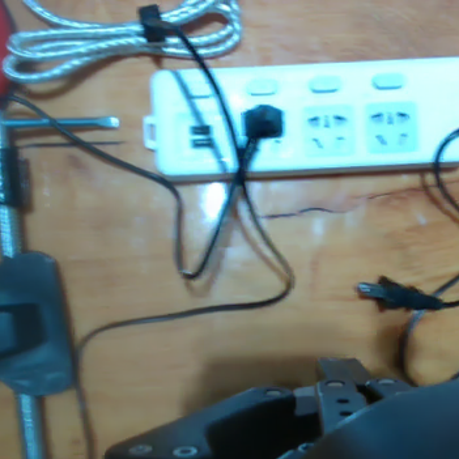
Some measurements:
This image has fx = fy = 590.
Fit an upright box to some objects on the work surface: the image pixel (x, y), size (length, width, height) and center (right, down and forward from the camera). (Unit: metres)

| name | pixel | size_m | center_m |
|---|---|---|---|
| black power plug | [387, 293] | [0.060, 0.020, 0.017] | [0.118, 0.049, 0.410] |

